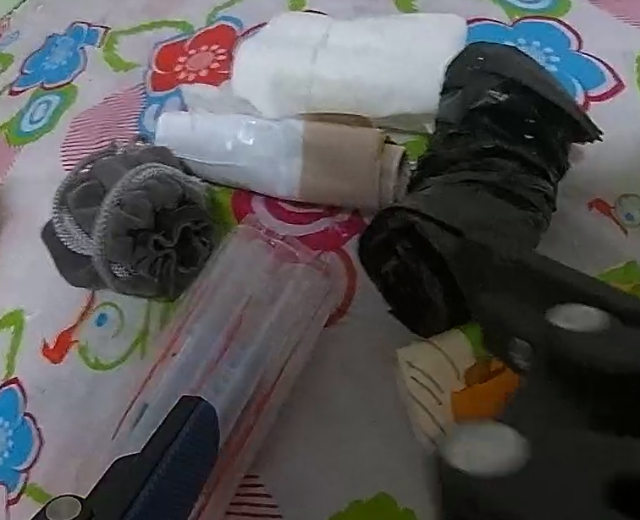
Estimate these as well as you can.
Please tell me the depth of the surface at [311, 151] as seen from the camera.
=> 168 mm
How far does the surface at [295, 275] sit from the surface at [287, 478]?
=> 60 mm
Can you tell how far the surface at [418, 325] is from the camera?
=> 126 mm
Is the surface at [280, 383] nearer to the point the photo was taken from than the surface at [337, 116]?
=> Yes
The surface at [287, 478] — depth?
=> 134 mm
